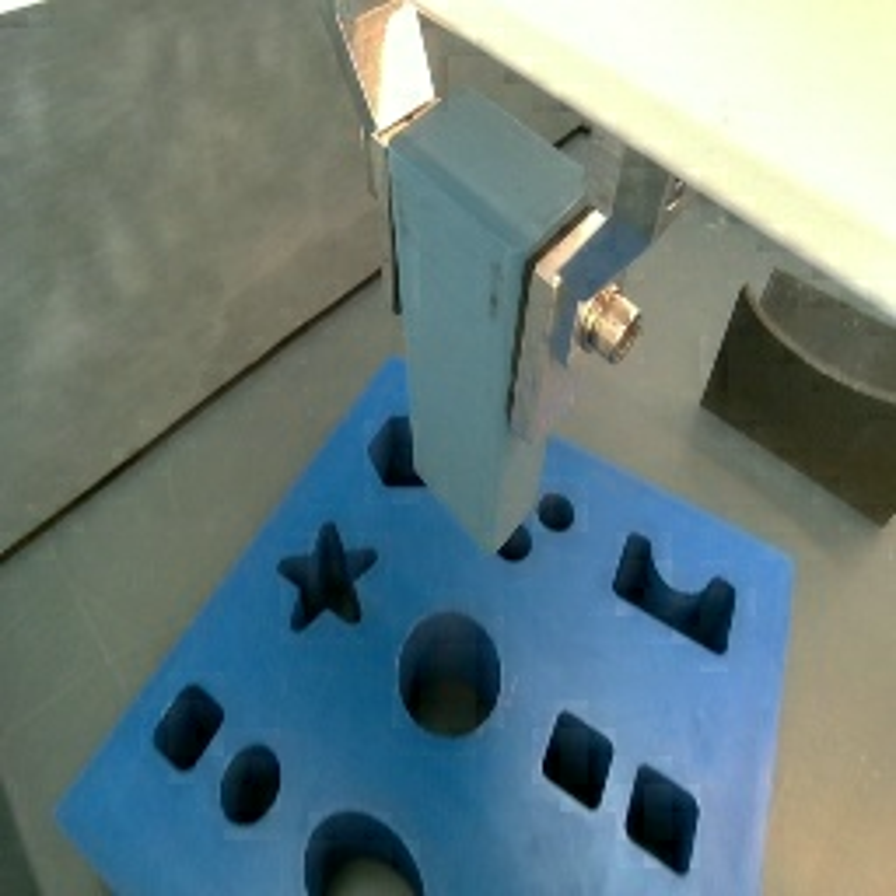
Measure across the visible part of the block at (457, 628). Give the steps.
Physical size ≈ 26.1 cm
Endpoints: (190, 628), (785, 628)
Size in the image = 785 - 190 = 595 px
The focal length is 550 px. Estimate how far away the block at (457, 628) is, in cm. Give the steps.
Distance = focal length * physical size / size in the image = 550 * 26.1 / 595 = 24.1 cm
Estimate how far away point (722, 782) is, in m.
0.205
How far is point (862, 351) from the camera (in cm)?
38.0
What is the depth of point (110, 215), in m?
0.348
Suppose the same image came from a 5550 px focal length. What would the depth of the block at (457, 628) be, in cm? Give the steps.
Distance = focal length * physical size / size in the image = 5550 * 26.1 / 595 = 243.5 cm
